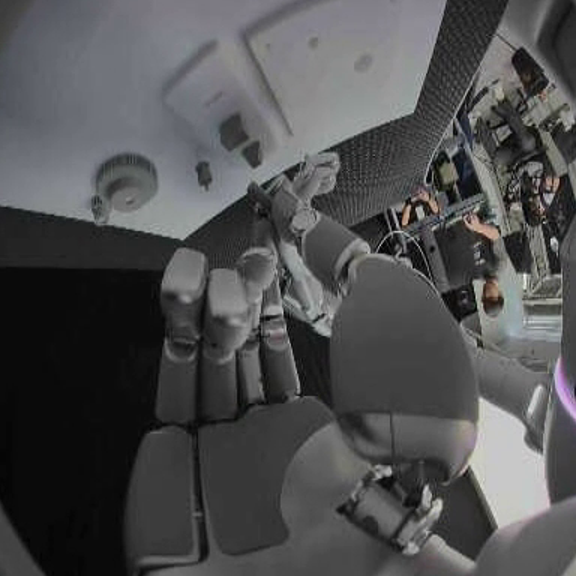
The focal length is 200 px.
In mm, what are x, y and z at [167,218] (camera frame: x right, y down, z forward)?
(-169, -76, 248)

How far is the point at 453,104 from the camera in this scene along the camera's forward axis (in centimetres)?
18.5

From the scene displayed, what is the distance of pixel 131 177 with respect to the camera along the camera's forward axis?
0.140 metres

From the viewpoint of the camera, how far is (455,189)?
112.8 centimetres

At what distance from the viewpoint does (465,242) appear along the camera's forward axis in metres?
1.000

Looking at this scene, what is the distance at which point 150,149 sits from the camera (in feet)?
0.459

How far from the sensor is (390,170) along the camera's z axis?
0.354 m

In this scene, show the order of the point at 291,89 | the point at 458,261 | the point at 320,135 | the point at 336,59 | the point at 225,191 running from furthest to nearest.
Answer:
the point at 458,261
the point at 225,191
the point at 320,135
the point at 291,89
the point at 336,59

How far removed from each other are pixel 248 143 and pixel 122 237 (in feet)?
0.701

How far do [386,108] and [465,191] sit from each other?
1494 mm

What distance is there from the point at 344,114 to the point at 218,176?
0.504ft

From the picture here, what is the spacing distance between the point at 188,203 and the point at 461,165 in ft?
5.516

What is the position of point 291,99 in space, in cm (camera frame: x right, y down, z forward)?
(0.1, -13.3, 14.9)

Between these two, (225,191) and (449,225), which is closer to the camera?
(225,191)

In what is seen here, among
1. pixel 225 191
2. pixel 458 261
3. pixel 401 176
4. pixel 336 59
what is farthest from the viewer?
pixel 458 261

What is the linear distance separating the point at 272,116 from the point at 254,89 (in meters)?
0.035

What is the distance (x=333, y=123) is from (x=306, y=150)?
0.047m

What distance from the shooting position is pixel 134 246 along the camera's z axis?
26.8cm

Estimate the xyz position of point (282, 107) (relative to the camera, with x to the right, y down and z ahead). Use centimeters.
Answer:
(-0.6, -13.0, 15.5)

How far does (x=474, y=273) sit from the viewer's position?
0.951 metres

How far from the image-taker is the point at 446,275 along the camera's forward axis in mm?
1020

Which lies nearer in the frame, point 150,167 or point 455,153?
point 150,167

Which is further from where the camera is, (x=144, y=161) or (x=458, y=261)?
(x=458, y=261)
